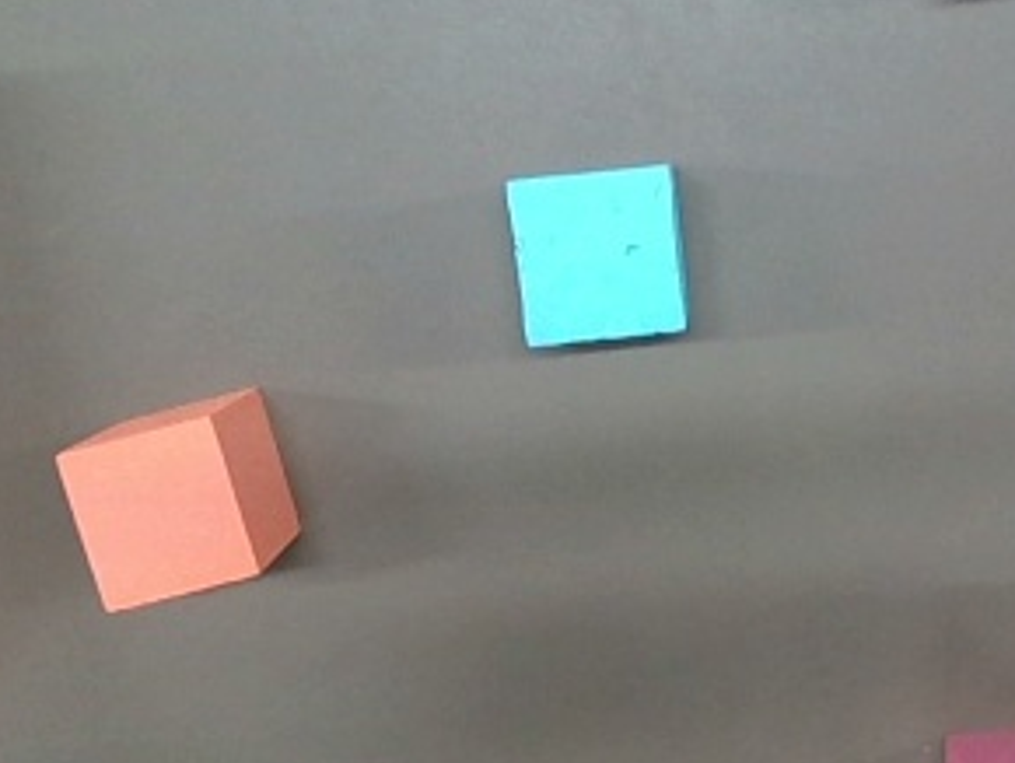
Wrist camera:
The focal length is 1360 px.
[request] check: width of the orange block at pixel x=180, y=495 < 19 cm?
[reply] yes
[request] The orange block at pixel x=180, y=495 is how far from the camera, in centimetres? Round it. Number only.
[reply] 49
